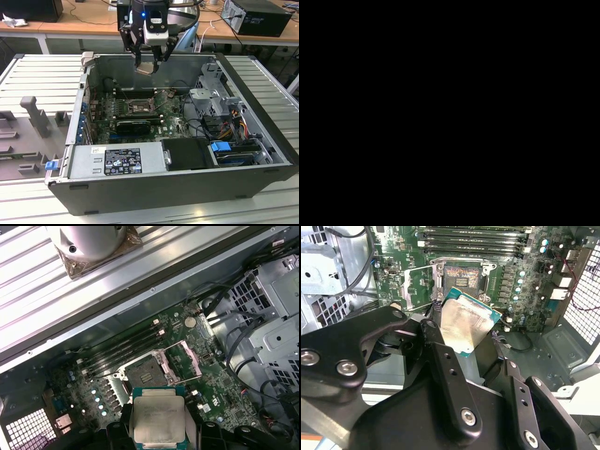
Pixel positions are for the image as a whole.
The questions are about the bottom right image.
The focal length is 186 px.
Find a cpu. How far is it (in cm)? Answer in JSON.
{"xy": [464, 326], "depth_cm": 14.2}
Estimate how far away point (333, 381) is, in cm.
5.7
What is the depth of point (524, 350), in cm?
31.0
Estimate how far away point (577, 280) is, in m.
0.26
